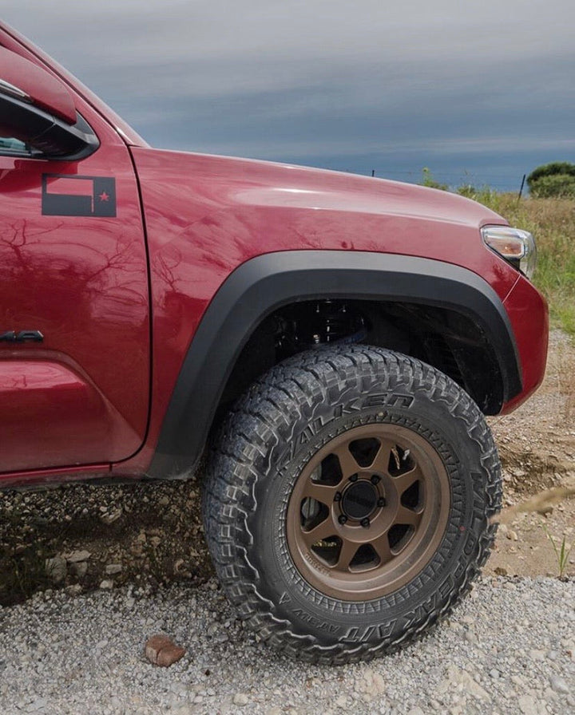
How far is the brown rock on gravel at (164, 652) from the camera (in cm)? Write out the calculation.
Endpoints: (143, 651), (185, 651)
Physical size ≈ 13.3 cm
Size in the image = 185 - 143 = 42 px
Focal length ≈ 630 px
Distance = focal length * physical size / size in the image = 630 * 13.3 / 42 = 199.5 cm
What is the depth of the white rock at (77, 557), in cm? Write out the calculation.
Endpoints: (65, 559), (91, 554)
Physical size ≈ 10.6 cm
Size in the image = sqrt((91 - 65)^2 + (559 - 554)^2) = 26 px
Distance = focal length * physical size / size in the image = 630 * 10.6 / 26 = 256.8 cm
